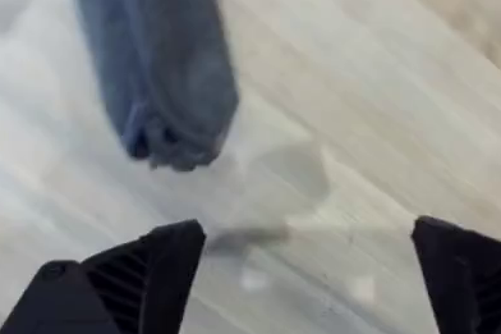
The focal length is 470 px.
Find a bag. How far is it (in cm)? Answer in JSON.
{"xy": [164, 71], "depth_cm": 27.6}
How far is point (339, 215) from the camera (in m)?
0.35
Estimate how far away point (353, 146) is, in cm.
35.6
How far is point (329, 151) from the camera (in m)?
0.35
